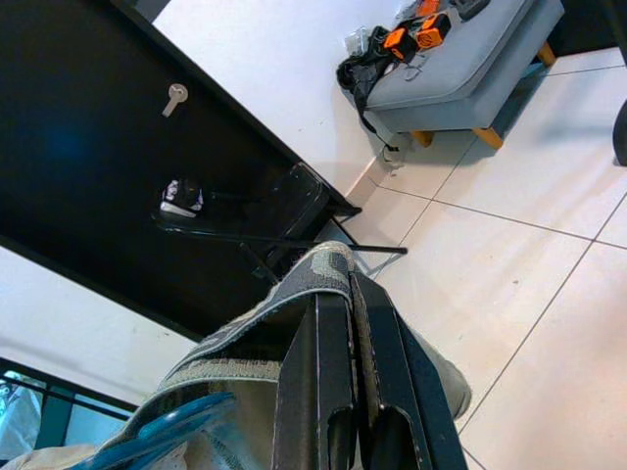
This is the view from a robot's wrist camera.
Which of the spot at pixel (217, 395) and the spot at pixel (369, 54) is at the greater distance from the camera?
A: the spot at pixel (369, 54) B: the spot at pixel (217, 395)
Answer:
A
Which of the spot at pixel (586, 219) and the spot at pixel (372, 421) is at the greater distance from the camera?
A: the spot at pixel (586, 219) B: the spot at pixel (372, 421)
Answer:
A
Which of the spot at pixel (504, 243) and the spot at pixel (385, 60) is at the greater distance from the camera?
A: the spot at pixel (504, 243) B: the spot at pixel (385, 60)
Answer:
B
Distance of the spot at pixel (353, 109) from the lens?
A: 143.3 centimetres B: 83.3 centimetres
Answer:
A
